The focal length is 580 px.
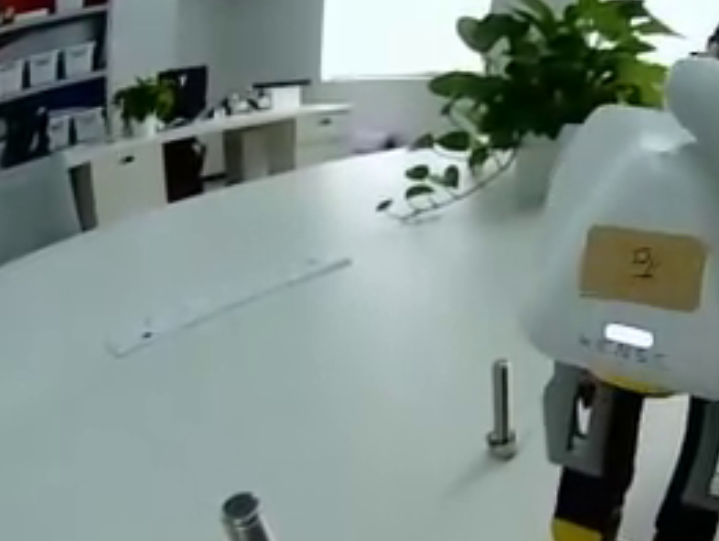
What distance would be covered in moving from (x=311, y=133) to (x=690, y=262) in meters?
3.64

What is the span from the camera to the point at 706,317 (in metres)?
0.10

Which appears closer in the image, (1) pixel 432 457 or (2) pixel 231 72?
(1) pixel 432 457

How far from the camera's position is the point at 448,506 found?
29.2cm

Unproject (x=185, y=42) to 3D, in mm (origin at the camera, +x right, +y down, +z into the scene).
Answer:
(-2028, -2351, 5677)

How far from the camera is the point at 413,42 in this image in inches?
148.54

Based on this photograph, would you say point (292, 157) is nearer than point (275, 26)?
Yes

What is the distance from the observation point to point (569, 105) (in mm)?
802

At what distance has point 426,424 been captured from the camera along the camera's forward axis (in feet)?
1.20

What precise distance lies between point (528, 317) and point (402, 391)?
29.6cm

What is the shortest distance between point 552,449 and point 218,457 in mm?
243

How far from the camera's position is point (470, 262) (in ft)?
2.15

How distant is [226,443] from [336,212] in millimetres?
581

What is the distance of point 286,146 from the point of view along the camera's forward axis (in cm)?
364.1

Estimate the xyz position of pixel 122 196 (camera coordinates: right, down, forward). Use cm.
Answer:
(-127.1, -40.0, 284.2)

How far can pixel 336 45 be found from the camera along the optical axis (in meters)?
4.47

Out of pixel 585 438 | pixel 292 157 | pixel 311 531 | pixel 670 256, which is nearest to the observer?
pixel 670 256
